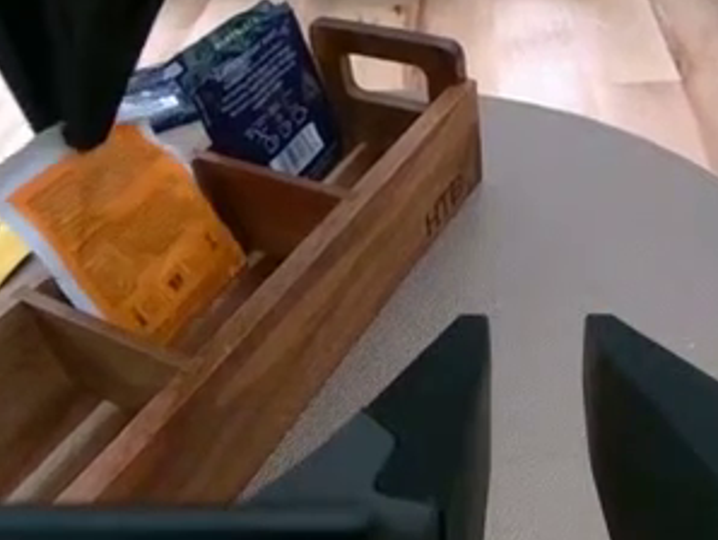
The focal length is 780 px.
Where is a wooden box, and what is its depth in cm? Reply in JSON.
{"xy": [59, 413], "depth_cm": 24.1}
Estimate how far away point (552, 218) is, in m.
0.32
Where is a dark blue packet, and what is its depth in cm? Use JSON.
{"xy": [251, 83], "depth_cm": 29.0}
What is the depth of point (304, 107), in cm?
31.6
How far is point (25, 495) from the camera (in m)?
0.22
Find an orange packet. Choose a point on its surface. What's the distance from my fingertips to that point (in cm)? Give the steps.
Where the fingertips would meet: pixel (541, 356), depth: about 11.0 cm
Orange packet: pixel (107, 208), depth: about 24.2 cm
Ahead = object depth - fingertip depth = 24.2 - 11.0 = 13.2 cm
Right of the fingertips: about -12.3 cm
Down from the fingertips: about -2.3 cm
Distance = sqrt(ahead^2 + right^2 + down^2) = sqrt(13.2^2 + (-12.3)^2 + (-2.3)^2) = 18.2 cm
